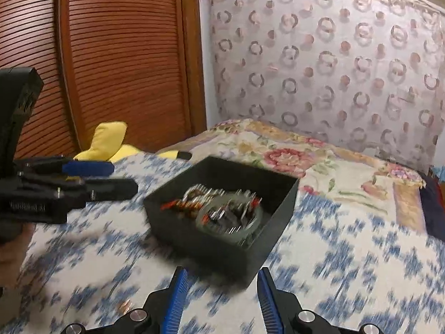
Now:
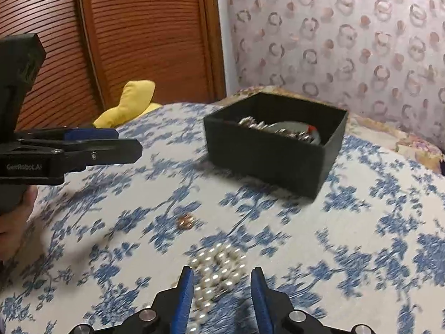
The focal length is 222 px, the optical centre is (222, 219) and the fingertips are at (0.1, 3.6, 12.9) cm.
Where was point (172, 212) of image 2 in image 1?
[114, 295]
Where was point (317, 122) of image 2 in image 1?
[266, 190]
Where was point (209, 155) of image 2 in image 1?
[152, 232]
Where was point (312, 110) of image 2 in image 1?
[261, 177]
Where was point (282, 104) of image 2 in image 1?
[233, 170]
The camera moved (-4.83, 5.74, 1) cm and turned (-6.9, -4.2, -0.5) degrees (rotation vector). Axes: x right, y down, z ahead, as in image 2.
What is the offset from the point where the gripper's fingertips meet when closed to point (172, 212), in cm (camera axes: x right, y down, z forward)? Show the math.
Match in image 1: (114, 295)
Lens distortion: too large to triangulate
Depth ≈ 20.1 cm
Right of the camera = (x − centre x) × depth / focal length = (172 − 222) × 20.1 / 222 = -4.5 cm
Down from the camera = (y − centre y) × depth / focal length = (212 − 219) × 20.1 / 222 = -0.6 cm
Offset = (right, down, depth) − fingertips = (-4.5, -0.6, 20.1) − (0.1, 3.6, 12.9) = (-4.6, -4.2, 7.2) cm
Between the fingers? no
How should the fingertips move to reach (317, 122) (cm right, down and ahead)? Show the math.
Match in image 1: (266, 190)
Lens distortion: too large to triangulate
Depth ≈ 24.8 cm
Right of the camera ≈ 12.3 cm
Down from the camera ≈ -12.4 cm
Offset = (right, down, depth) − fingertips = (12.3, -12.4, 24.8) − (0.1, 3.6, 12.9) = (12.2, -16.0, 11.9) cm
Between the fingers? no
